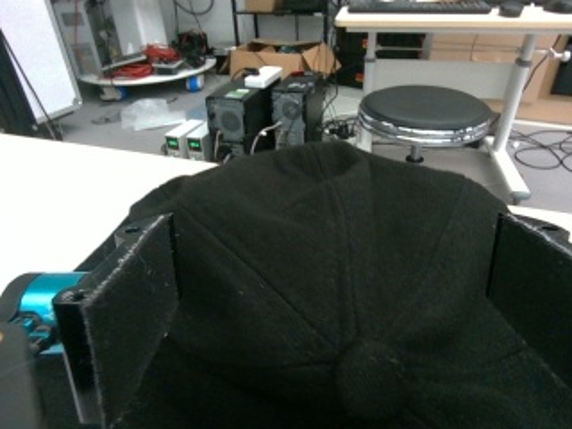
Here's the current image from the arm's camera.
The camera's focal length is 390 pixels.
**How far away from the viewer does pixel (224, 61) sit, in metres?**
That's 2.981 metres.

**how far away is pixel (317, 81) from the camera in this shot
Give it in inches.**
Maybe 67.4 inches.

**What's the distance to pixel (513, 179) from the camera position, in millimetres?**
The camera is 1454 millimetres from pixel (513, 179).

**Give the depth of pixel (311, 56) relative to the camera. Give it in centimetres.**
Around 241.5 centimetres.

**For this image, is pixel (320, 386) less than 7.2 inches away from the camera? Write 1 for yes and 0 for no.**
1

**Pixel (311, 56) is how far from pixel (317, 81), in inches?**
It comes to 31.8 inches.

